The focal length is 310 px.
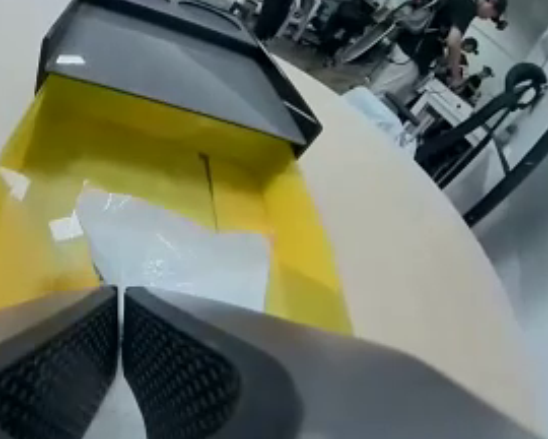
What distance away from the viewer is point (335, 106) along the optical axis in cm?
55.5

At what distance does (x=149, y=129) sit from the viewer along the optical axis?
8.93 inches

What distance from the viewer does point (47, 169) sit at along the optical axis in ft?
0.531

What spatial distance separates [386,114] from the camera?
4.021ft

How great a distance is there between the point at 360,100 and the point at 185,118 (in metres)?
1.150

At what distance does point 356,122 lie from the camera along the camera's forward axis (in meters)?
0.560

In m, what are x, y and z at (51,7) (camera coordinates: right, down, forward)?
(-0.280, -0.285, 0.269)

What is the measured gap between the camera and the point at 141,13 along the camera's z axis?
23.6 centimetres

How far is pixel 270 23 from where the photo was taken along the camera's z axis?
300.9 centimetres

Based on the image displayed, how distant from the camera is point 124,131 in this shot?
0.715 feet

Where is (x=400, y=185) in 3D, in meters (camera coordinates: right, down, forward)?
(0.197, -0.044, 0.508)

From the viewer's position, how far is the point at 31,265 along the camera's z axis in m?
0.134

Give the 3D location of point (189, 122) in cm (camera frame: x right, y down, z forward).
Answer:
(-6.3, -7.5, 23.1)
